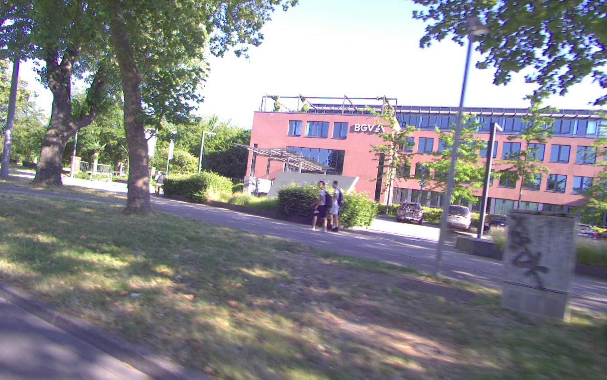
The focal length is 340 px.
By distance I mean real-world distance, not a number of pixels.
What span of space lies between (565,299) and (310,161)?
3789 centimetres

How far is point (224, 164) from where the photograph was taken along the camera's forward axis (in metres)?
69.0

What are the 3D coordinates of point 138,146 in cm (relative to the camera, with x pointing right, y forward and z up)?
(-490, 1036, 125)

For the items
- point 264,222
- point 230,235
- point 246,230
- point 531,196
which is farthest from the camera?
point 531,196

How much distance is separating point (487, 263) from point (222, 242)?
7.09m

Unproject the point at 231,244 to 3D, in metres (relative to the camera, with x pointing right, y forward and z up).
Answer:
(-1.58, 7.58, -1.16)

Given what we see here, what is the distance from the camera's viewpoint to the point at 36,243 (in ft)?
20.5

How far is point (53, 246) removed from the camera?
624cm

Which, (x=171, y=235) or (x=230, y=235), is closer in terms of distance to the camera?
(x=171, y=235)

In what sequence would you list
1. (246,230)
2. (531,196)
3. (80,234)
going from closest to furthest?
(80,234)
(246,230)
(531,196)

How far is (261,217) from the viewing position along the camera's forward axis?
16.1m

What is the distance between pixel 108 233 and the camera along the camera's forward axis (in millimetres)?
7705

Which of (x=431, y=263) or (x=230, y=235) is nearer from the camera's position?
(x=431, y=263)

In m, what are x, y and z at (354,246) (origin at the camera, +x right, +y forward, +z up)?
(1.45, 9.67, -1.55)

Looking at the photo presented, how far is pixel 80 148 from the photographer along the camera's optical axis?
4423 centimetres

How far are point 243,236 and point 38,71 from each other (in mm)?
16219

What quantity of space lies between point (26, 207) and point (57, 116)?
31.4ft

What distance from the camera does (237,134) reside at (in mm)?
67087

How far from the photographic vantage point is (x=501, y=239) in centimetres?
1024

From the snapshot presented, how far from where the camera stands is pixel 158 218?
1039 cm

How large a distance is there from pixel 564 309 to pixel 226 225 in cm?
896

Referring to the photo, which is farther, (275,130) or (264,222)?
(275,130)

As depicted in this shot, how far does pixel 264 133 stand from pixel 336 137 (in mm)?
11529
